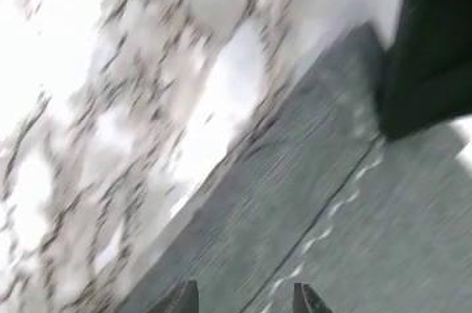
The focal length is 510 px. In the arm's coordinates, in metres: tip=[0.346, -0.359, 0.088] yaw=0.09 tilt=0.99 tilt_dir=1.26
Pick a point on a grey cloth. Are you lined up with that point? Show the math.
Grey cloth: at (407, 260)
Spot straight below the gripper: (168, 278)
Offset right in the image ≈ 0.121 m
Offset up in the image ≈ 0.004 m
Image right, in the arm's axes = (cos(yaw), sin(yaw)) = (cos(0.09), sin(0.09)) = (0.996, 0.090)
Image up, in the arm's axes = (-sin(yaw), cos(yaw)) = (-0.090, 0.996)
Move = offset right × image right + offset up × image up = 0.121 × (0.996, 0.090) + 0.004 × (-0.090, 0.996) = (0.120, 0.015) m
Target = tip + move = (0.346, -0.359) + (0.120, 0.015) = (0.466, -0.344) m
Distance to move = √(0.120² + 0.015²) = 0.121 m
Lined up (within 0.02 m)? 0.121 ≥ 0.02, so no
